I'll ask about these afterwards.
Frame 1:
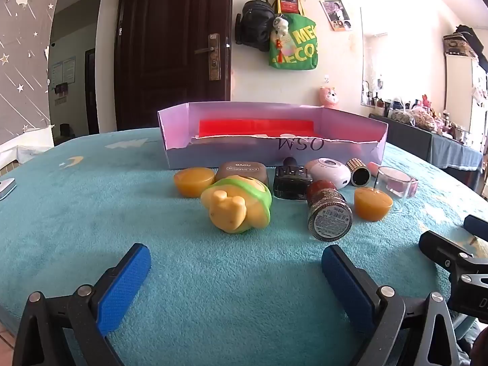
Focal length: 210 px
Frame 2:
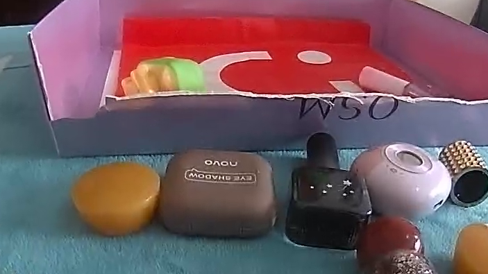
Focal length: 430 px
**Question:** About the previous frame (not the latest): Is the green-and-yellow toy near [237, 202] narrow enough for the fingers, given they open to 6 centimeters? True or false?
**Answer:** true

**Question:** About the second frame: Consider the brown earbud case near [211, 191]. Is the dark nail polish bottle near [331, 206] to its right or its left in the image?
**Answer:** right

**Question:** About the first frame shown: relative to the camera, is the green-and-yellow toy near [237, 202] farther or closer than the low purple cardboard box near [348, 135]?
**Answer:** closer

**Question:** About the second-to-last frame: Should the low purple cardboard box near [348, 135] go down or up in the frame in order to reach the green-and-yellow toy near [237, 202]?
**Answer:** down

